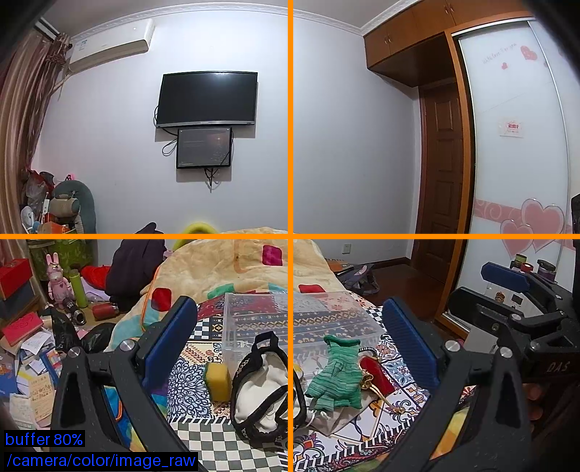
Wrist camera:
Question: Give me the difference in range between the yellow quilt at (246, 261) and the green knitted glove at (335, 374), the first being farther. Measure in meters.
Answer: Approx. 0.62 m

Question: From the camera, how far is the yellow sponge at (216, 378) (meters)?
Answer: Approx. 0.22 m

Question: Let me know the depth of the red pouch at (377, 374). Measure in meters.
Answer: Approx. 0.26 m

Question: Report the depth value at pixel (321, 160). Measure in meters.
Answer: Approx. 1.74 m

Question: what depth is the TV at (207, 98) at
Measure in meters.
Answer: Approx. 1.29 m

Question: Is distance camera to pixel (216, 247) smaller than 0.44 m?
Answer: No

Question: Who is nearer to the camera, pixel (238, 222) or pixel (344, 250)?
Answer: Pixel (238, 222)

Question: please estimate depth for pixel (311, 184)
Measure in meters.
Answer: Approx. 1.77 m

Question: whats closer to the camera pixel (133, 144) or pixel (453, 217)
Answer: Pixel (133, 144)

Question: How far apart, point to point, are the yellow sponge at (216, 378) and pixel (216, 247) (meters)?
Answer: Approx. 0.68 m

